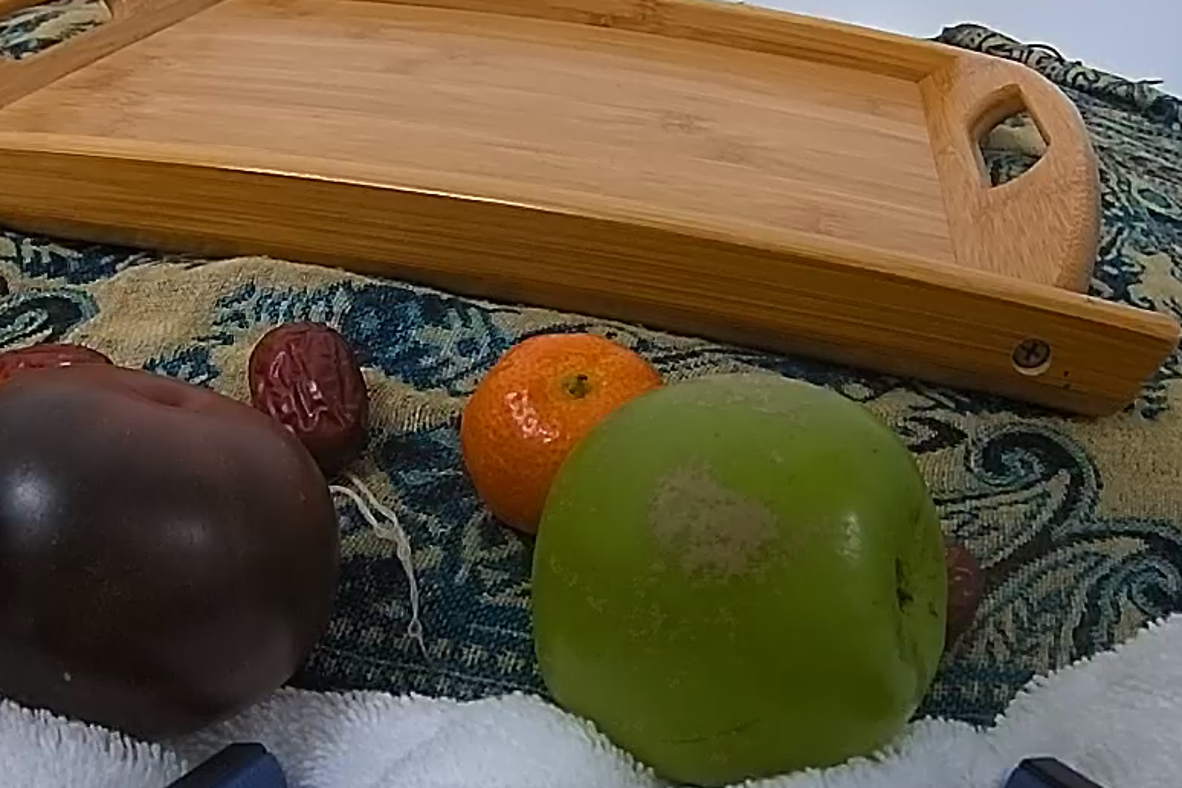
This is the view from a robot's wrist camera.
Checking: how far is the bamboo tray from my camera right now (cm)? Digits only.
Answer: 31.1
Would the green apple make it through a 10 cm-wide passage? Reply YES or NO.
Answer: YES
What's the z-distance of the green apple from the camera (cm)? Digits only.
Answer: 13.6
